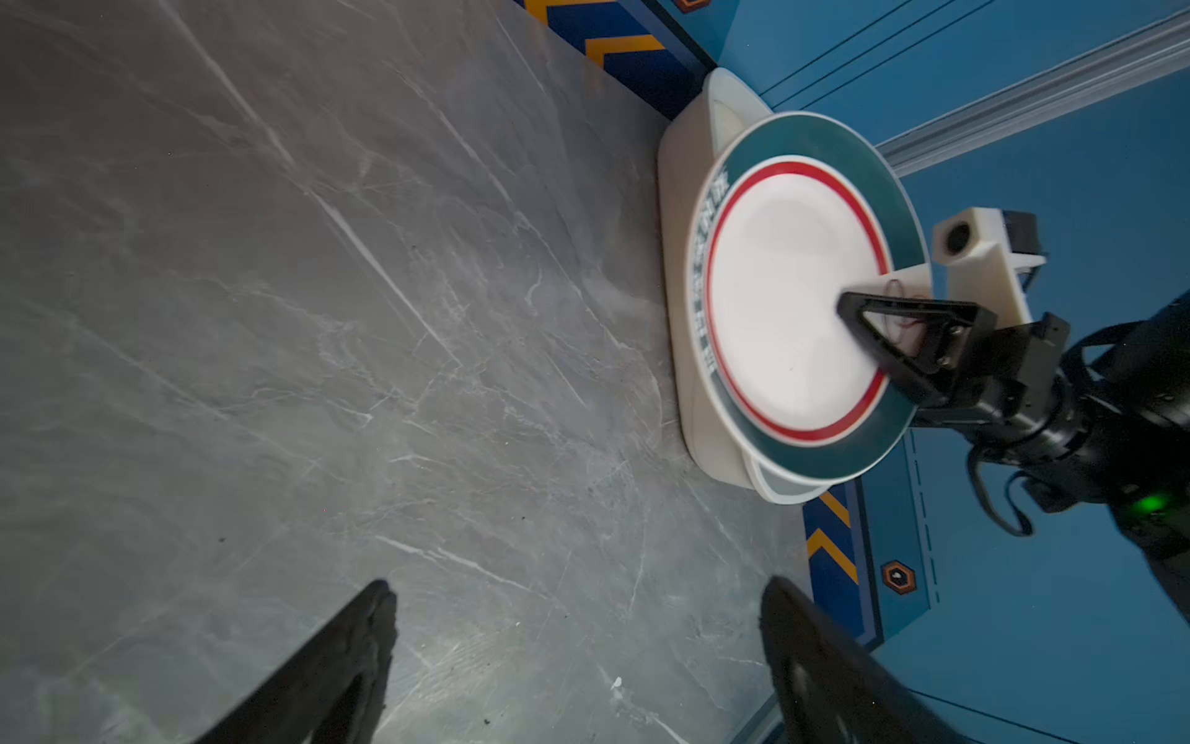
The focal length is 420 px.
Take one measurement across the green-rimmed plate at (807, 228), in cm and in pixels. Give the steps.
Real span: about 19.2 cm
Edges: (782, 474), (828, 119)
Apparent span = sqrt((828 - 782)^2 + (474 - 119)^2) = 358 px
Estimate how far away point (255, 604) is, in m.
0.208
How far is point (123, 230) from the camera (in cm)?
19.4
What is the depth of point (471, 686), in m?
0.277
